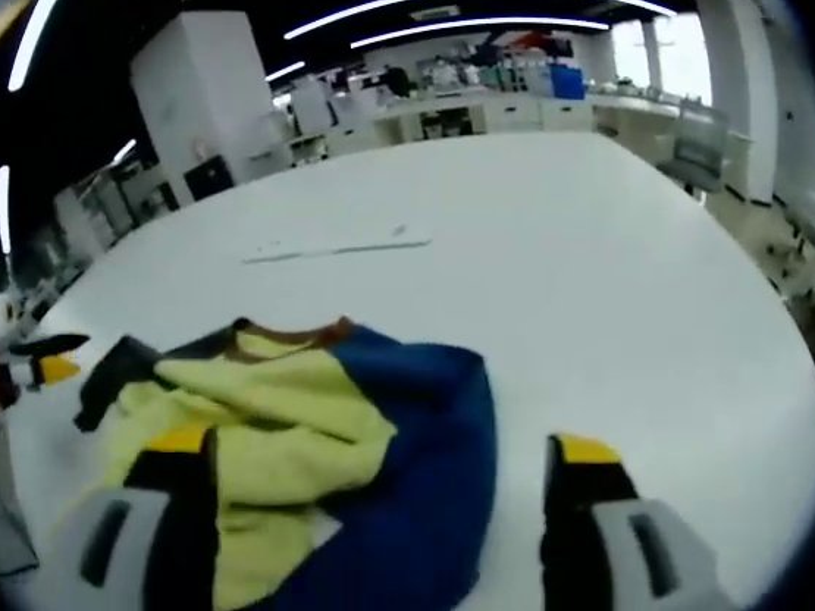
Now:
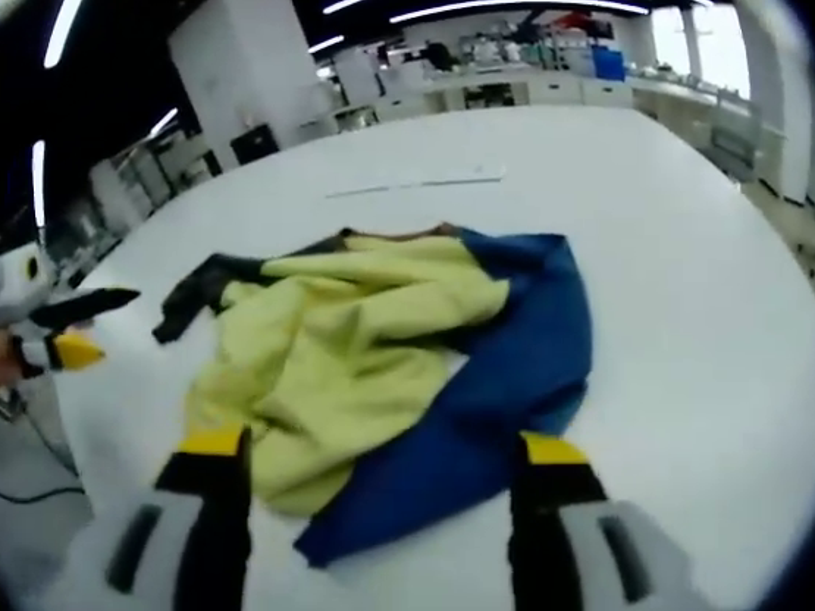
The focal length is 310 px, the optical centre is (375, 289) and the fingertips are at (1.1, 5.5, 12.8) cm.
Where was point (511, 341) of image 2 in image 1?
[391, 510]
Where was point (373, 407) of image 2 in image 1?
[234, 573]
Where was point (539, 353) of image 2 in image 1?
[421, 532]
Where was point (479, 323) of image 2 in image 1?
[349, 490]
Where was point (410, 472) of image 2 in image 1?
out of view
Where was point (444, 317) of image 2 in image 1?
[297, 490]
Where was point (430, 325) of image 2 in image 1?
[282, 497]
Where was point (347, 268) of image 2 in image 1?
[221, 390]
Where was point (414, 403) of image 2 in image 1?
[271, 577]
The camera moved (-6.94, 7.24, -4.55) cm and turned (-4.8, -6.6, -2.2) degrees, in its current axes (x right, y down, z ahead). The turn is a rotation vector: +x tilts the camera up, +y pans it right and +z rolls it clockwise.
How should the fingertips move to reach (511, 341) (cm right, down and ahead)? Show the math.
In image 1: (391, 510)
Lens distortion: too large to triangulate
Estimated depth ~ 17.2 cm
Right of the camera ~ 8.2 cm
Down from the camera ~ 3.1 cm
From the fingertips = (right, down, depth) - fingertips = (8.2, 3.1, 17.2) - (1.1, 5.5, 12.8) = (7.1, -2.4, 4.4) cm
Would closing now pinch that exact spot? no
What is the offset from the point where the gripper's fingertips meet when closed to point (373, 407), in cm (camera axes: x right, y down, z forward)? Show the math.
In image 1: (234, 573)
Lens distortion: too large to triangulate
Estimated depth ~ 16.9 cm
Right of the camera ~ -0.1 cm
Down from the camera ~ 6.8 cm
From the fingertips = (right, down, depth) - fingertips = (-0.1, 6.8, 16.9) - (1.1, 5.5, 12.8) = (-1.2, 1.3, 4.1) cm
Would closing now pinch that exact spot? no
